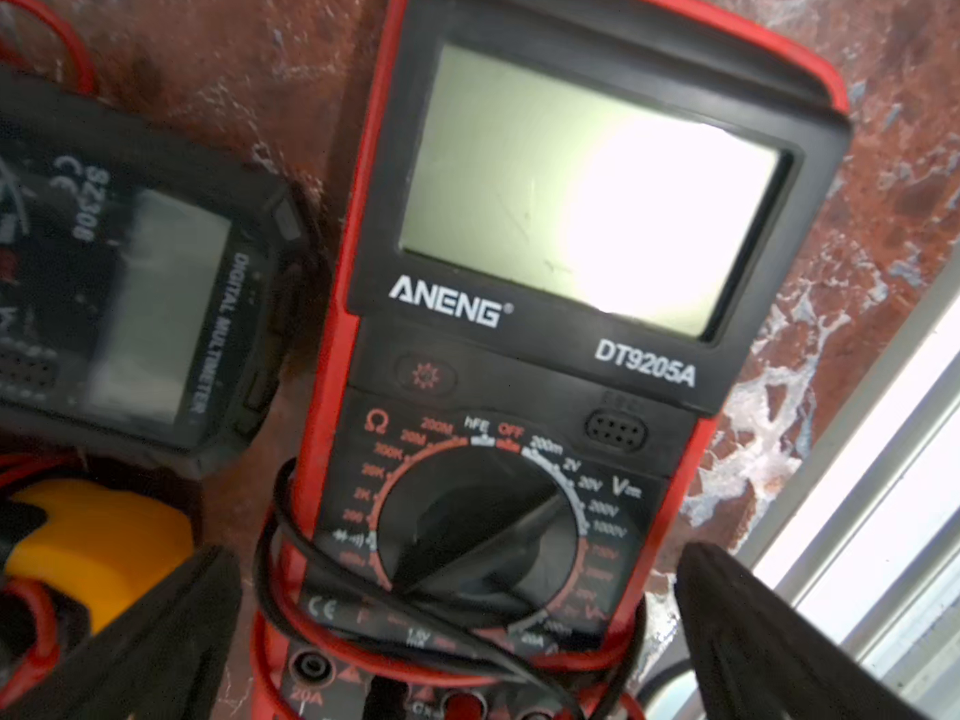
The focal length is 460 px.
> Suppose the image is mirrored top-to-bottom; is the red multimeter at [550, 327] then positioned higher in it than the yellow clamp meter at [87, 533]?
no
> Drawing a vertical line through the red multimeter at [550, 327], how many of the yellow clamp meter at [87, 533] and the red multimeter at [550, 327] lie strictly to its right in the picture: one or none?
none
> If the gripper must move toward the yellow clamp meter at [87, 533], should it shift right or left in the camera image?
left
